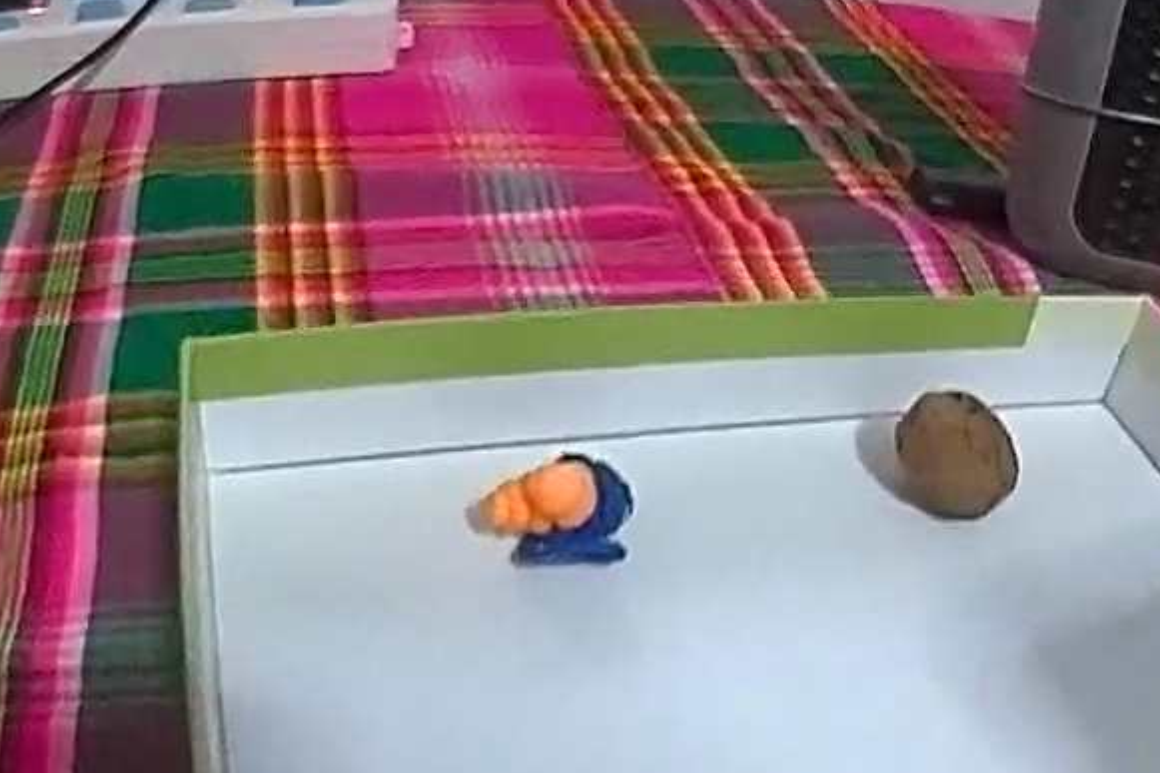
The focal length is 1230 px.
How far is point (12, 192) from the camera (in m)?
0.345
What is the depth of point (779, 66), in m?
0.485
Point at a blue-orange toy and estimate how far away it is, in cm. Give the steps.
Position in the image: (568, 514)
Edge pixels: (476, 509), (629, 509)
Apparent size = 629 - 476 = 153 px
True size ≈ 3.1 cm
Distance = focal length · true size / apparent size = 1230 · 3.1 / 153 = 24.9 cm
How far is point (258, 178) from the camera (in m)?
0.358
